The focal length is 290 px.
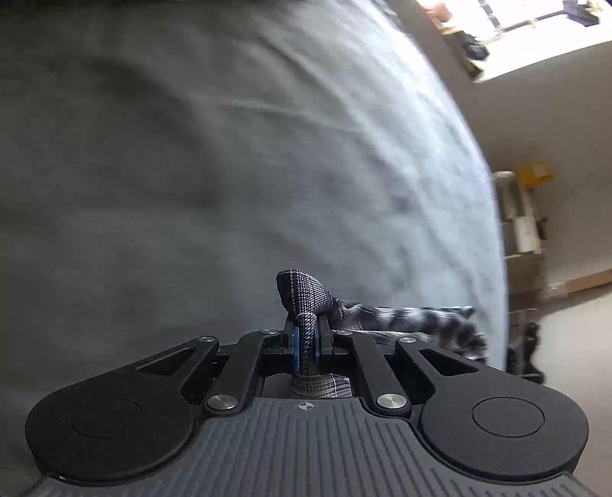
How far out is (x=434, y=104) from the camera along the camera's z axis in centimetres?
72.4

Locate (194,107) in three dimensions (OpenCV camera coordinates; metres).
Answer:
(-0.087, -0.115, 0.192)

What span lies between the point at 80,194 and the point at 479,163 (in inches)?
52.16

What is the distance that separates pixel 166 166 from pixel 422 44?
6.274 ft

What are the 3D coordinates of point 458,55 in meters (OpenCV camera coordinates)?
(1.009, -1.320, 1.362)

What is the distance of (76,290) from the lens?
116mm

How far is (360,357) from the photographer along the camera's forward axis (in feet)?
0.278

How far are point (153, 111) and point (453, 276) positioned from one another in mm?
497

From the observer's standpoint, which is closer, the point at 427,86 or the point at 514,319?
the point at 427,86

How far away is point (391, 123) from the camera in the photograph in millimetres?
420

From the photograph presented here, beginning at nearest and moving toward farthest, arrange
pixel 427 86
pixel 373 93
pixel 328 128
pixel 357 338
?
pixel 357 338 < pixel 328 128 < pixel 373 93 < pixel 427 86

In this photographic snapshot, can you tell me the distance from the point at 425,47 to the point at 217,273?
6.382 feet

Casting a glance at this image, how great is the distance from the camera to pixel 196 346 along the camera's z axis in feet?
0.291

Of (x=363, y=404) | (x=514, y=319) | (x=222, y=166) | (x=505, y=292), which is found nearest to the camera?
(x=363, y=404)

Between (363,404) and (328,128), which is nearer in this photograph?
(363,404)

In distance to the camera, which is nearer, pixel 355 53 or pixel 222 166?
pixel 222 166

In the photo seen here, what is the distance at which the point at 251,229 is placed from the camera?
20.3 cm

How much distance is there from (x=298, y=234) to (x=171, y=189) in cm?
10.6

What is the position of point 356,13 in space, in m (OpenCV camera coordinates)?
(0.127, -0.602, 0.519)

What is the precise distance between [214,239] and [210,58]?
7.00 inches

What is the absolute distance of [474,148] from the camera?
107.9 centimetres

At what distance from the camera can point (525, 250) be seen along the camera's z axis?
4.623 ft

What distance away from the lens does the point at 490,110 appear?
1.508 meters
